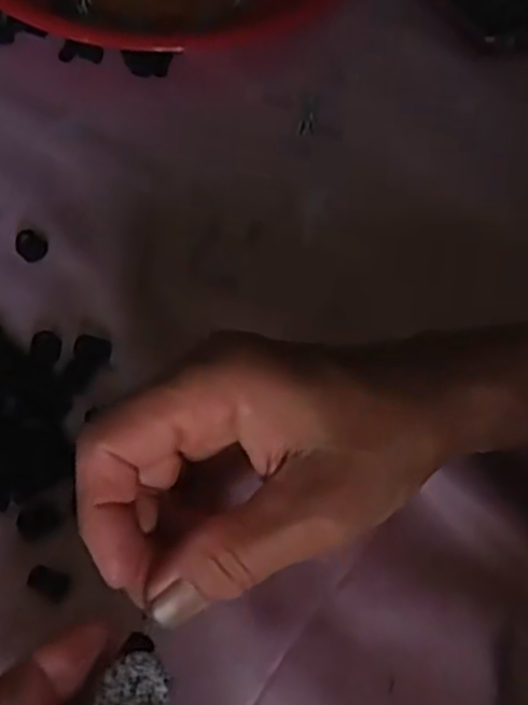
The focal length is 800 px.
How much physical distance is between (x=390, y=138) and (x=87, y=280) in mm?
203

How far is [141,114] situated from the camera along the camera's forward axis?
0.455m

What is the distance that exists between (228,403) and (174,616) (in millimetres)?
66

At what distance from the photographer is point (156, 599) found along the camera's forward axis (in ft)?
0.793

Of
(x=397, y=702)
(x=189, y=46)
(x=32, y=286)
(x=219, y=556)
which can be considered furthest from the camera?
(x=189, y=46)

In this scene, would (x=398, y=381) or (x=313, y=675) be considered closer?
(x=398, y=381)

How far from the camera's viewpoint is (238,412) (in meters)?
0.238

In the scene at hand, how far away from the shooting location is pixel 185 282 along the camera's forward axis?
1.230 feet

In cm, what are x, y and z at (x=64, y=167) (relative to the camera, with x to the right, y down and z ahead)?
(-10.7, -9.9, 42.3)

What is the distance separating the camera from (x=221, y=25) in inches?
19.11

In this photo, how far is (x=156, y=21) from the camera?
0.488 meters

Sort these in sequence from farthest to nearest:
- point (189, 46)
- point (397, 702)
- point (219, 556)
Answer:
point (189, 46), point (397, 702), point (219, 556)

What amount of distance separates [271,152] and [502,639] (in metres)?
0.290

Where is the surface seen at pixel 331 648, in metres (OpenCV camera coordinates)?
(0.023, 0.102, 0.283)

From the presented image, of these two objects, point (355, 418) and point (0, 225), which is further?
point (0, 225)

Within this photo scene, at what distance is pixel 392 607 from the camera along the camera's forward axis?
0.289 meters

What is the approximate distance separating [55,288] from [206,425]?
6.85 inches

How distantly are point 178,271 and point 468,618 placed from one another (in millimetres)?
196

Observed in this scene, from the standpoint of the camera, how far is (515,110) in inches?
18.69

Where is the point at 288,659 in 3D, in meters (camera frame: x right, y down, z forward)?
(0.008, 0.105, 0.281)

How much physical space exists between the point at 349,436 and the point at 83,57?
34.0cm

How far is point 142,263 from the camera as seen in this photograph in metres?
0.382

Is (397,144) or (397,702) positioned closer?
(397,702)
